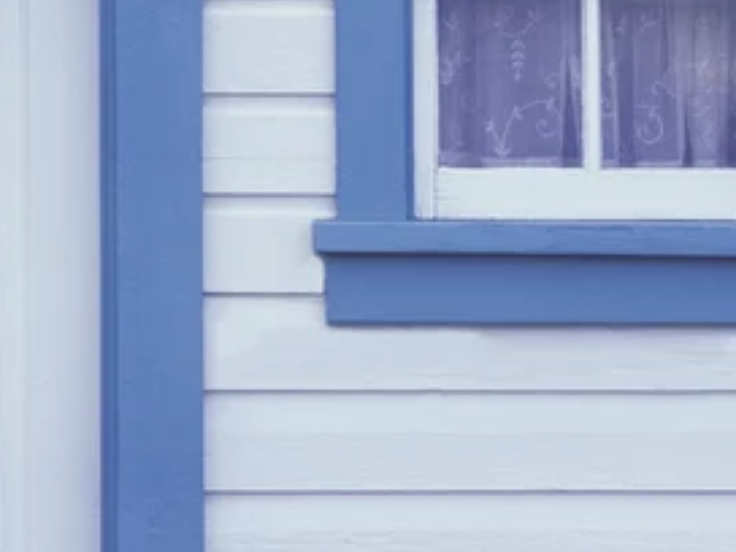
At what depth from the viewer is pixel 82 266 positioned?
3.24m

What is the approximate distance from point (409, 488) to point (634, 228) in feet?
1.87

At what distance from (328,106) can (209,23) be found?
244 millimetres

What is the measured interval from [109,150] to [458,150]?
1.97 feet

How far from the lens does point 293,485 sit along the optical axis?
10.4ft

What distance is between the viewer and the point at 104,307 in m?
3.16

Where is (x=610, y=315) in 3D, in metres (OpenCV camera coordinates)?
(0.40, 0.07, 3.18)

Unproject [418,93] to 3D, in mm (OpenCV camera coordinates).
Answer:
(85, -312, 3233)

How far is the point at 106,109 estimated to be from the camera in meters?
3.16

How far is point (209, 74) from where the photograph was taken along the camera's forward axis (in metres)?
3.14

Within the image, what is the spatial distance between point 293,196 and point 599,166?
53 centimetres

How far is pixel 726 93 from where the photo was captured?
330 cm

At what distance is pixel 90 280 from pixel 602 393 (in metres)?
0.89

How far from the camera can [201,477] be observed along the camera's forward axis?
311 cm

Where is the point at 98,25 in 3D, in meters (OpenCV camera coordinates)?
(-0.46, -0.43, 3.22)

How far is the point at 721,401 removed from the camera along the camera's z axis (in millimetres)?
3224

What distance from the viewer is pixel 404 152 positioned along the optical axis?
3156 millimetres

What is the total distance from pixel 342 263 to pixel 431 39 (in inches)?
16.6
